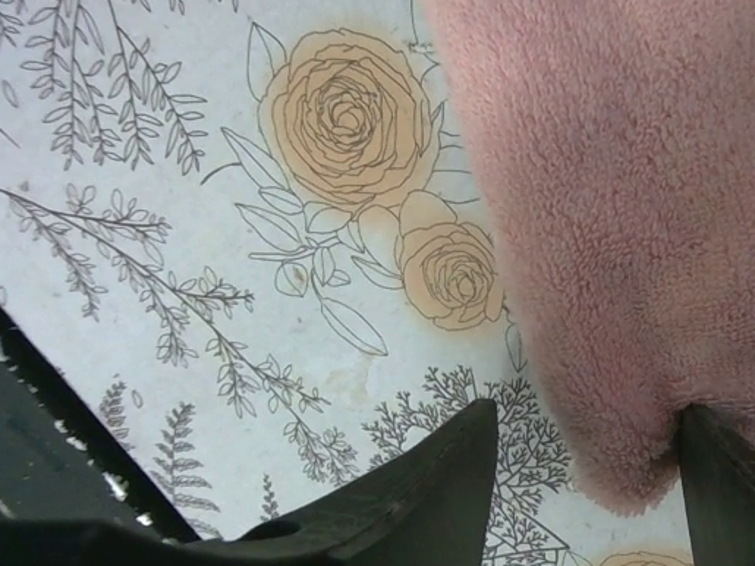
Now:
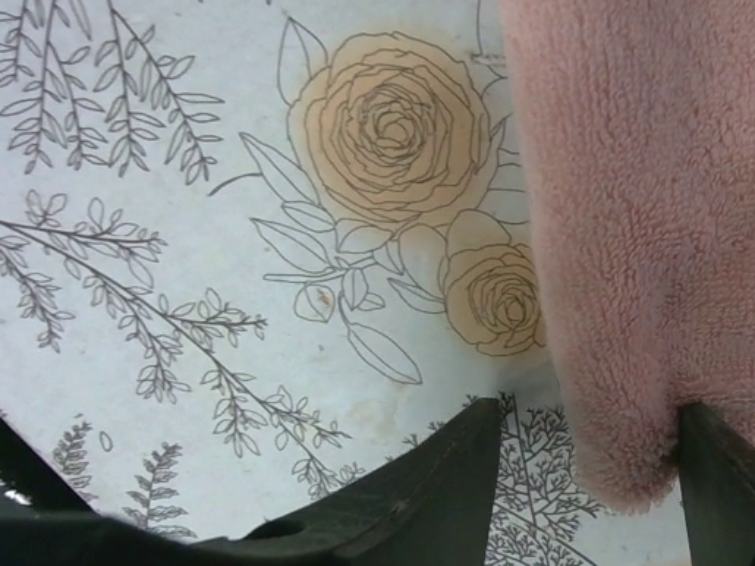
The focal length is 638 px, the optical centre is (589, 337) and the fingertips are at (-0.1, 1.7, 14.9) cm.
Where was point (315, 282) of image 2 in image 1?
[291, 260]
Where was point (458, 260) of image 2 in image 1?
[411, 238]
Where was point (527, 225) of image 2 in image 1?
[470, 203]
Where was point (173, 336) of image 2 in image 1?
[181, 308]
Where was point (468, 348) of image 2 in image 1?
[426, 322]
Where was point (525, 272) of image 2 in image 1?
[473, 249]
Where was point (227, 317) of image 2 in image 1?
[222, 291]
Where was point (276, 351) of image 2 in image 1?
[263, 322]
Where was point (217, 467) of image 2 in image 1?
[223, 425]
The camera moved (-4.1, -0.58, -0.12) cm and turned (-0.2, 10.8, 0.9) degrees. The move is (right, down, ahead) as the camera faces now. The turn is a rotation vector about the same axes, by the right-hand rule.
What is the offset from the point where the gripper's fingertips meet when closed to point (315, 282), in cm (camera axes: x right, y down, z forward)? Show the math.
Match in image 1: (291, 260)
Lens distortion: small
Without the rotation = (291, 260) rotated by (0.2, -10.8, -0.9) degrees = (127, 255)
Disparity in x = 127 - 315 = -188 px
Pixels from centre = 127 - 589 = -462 px
Depth = (focal length × move right - pixels from centre × move ahead) / disparity = (638 × (-4.1) - (-462) × (-0.12)) / (-188) = (-2615.8 - 55.44) / (-188) = -2671.24 / (-188) = 14.2 cm
Right of the camera = (x - centre x) × depth / focal length = (315 - 589) × 14.2 / 638 = -6.1 cm
Down from the camera = (y - centre y) × depth / focal length = (282 - 337) × 14.2 / 638 = -1.2 cm
Offset = (right, down, depth) - fingertips = (-6.1, -1.2, 14.2) - (-0.1, 1.7, 14.9) = (-6.0, -2.9, -0.7) cm
Between the fingers? no
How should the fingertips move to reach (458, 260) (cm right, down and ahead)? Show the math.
Match in image 1: (411, 238)
Lens distortion: small
Without the rotation = (411, 238) rotated by (0.2, -10.8, -0.9) degrees = (271, 232)
Disparity in x = 271 - 458 = -187 px
Pixels from centre = 271 - 589 = -318 px
Depth = (focal length × move right - pixels from centre × move ahead) / disparity = (638 × (-4.1) - (-318) × (-0.12)) / (-187) = (-2615.8 - 38.16) / (-187) = -2653.96 / (-187) = 14.2 cm
Right of the camera = (x - centre x) × depth / focal length = (458 - 589) × 14.2 / 638 = -2.9 cm
Down from the camera = (y - centre y) × depth / focal length = (260 - 337) × 14.2 / 638 = -1.7 cm
Offset = (right, down, depth) - fingertips = (-2.9, -1.7, 14.2) - (-0.1, 1.7, 14.9) = (-2.8, -3.4, -0.7) cm
Between the fingers? no
